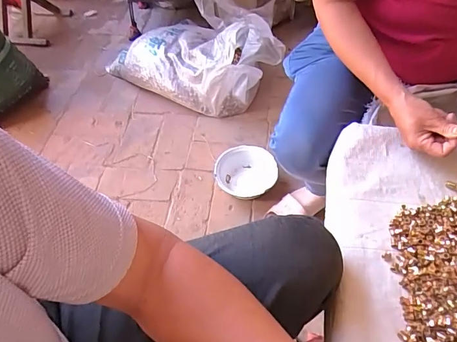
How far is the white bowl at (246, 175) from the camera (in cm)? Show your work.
Opposite edges: (213, 171), (278, 171)
Actual size ≈ 18.6 cm
Size in pixels = 278 − 213 = 65 px
Focal length ≈ 370 px
Distance from the camera = focal length × actual size ÷ size in pixels = 370 × 18.6 ÷ 65 = 105.9 cm
